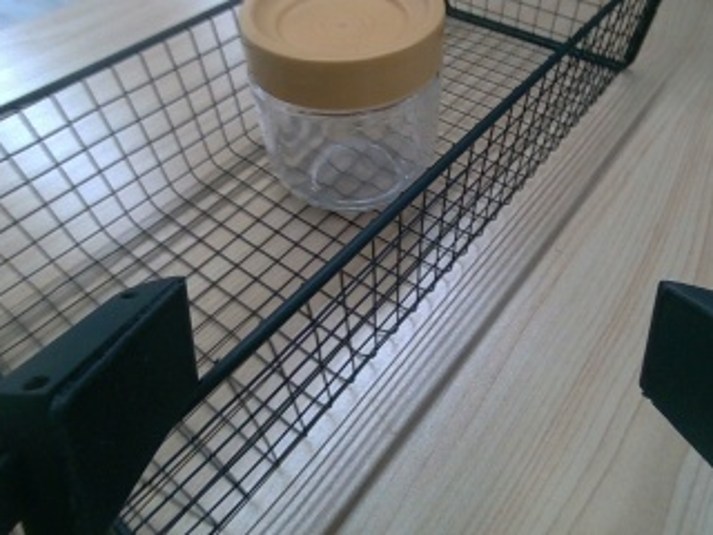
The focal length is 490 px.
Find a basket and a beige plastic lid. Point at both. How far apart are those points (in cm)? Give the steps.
Basket: at (103, 190), depth ≈ 25.6 cm
Beige plastic lid: at (342, 54), depth ≈ 16.5 cm
Gap in the image plane ≈ 13.7 cm
Depth gap = 25.6 - 16.5 = 9.1 cm
Distance = √(gap in the image plane² + depth gap²) = √(13.7² + 9.1²) = 16.4 cm
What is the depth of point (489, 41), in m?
0.34
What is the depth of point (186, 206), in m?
0.25
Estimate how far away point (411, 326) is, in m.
0.20
